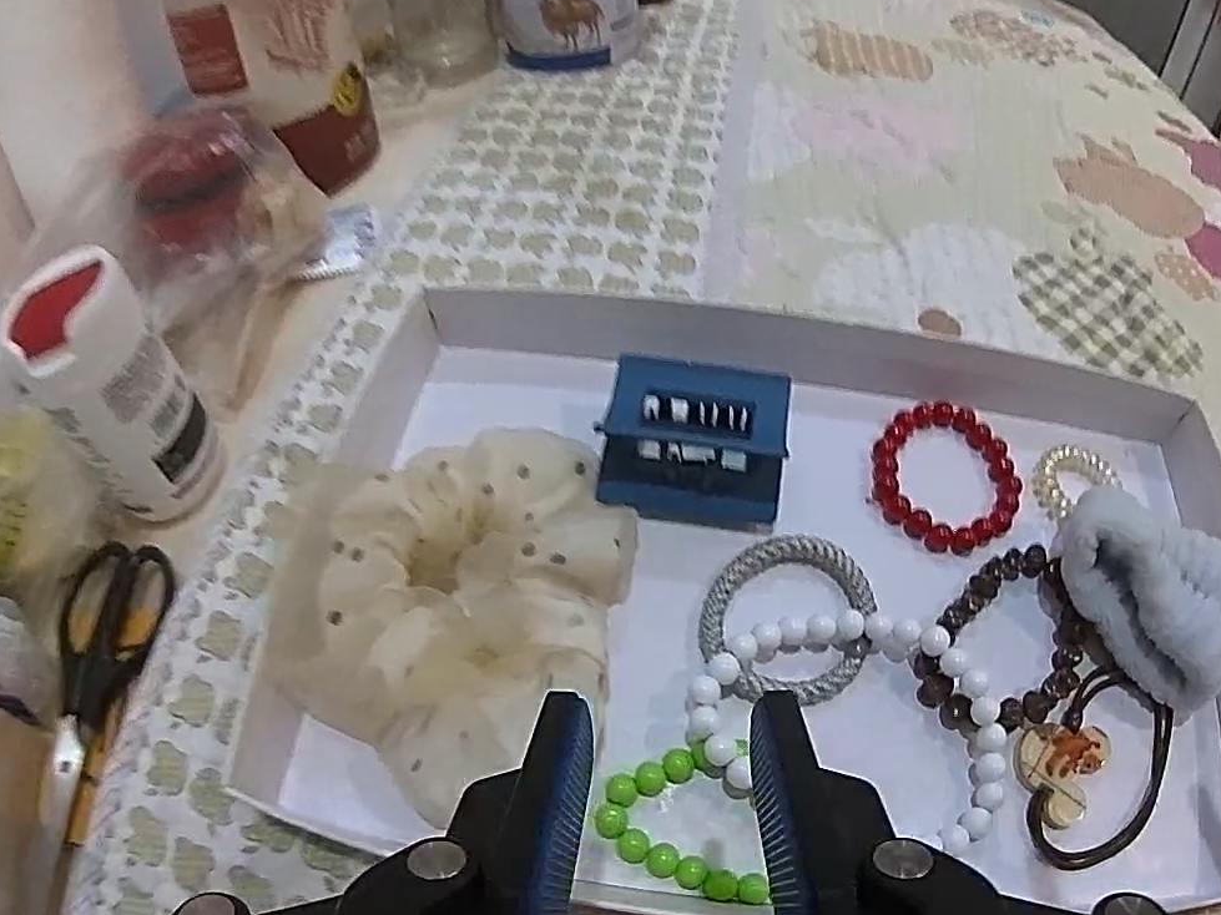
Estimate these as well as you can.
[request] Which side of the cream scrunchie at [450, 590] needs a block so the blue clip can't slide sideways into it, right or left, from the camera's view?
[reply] right
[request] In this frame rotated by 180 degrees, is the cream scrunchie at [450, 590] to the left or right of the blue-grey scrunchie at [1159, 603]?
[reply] right
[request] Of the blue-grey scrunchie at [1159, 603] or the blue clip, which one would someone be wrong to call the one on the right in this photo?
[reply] the blue clip
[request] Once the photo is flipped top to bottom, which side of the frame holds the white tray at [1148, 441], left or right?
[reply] right
